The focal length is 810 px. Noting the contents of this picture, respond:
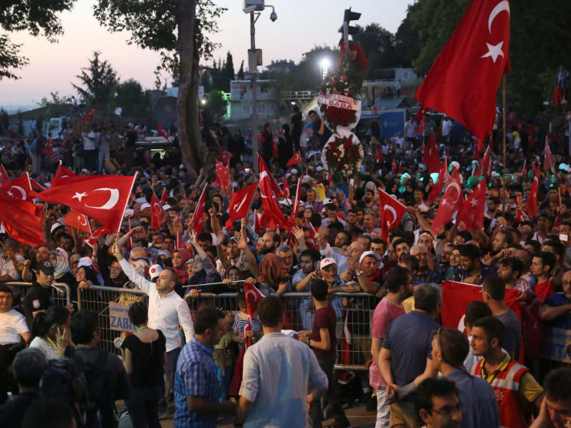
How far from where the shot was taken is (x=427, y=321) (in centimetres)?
601

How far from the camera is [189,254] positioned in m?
10.6

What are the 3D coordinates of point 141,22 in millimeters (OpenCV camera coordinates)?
(-4197, -5577, 23555)

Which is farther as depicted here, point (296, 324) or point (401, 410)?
point (296, 324)

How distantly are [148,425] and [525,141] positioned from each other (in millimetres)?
24911

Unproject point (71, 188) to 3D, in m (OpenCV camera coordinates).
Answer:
(-2.67, -0.31, 10.08)

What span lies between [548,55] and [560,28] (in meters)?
1.19

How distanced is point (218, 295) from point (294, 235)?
249cm

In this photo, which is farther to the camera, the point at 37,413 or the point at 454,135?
the point at 454,135

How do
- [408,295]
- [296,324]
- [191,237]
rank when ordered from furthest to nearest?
1. [191,237]
2. [296,324]
3. [408,295]

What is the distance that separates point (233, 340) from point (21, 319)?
86.9 inches

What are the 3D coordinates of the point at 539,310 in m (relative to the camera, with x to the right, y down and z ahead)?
(2.22, 0.85, 7.16)

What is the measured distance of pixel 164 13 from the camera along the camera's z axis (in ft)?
77.0

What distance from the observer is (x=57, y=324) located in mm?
6368

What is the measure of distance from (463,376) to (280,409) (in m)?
1.21

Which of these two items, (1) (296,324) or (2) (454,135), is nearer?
(1) (296,324)

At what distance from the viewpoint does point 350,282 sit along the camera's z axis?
27.5ft

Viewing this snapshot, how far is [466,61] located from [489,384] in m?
6.06

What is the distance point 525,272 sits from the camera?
787cm

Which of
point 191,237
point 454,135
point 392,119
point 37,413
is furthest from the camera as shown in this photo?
point 392,119

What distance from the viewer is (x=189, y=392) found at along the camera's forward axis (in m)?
5.29

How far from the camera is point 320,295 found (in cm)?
710

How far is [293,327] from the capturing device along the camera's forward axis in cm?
869
